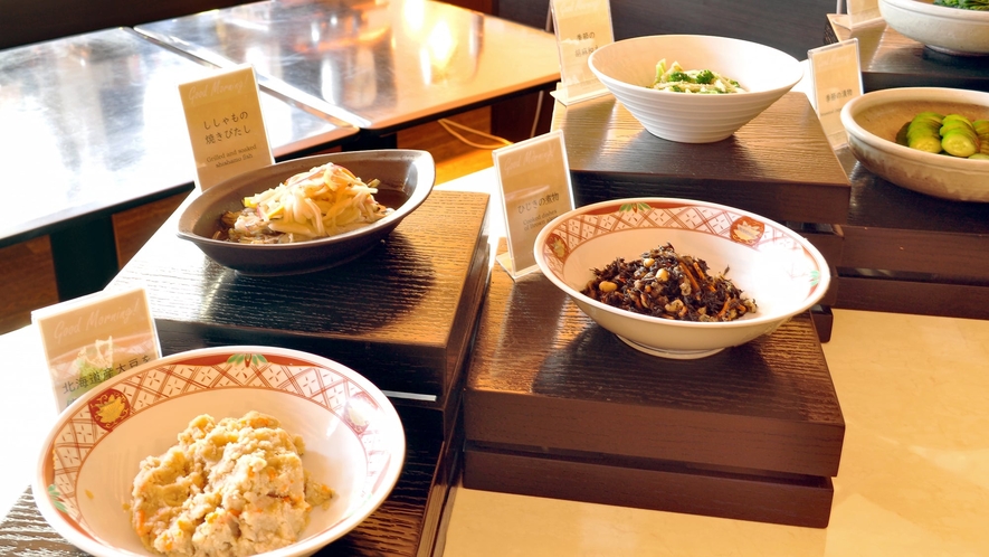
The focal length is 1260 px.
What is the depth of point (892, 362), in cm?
116.5
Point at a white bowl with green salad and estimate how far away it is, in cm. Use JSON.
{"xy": [695, 82], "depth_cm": 128.3}
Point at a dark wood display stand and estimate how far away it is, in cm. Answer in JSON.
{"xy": [647, 415], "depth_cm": 95.2}
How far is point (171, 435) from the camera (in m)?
0.89
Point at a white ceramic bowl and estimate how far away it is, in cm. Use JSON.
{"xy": [700, 238], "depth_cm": 108.1}
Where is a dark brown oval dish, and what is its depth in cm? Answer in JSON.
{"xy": [319, 252], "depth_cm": 97.2}
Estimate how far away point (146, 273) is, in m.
1.02
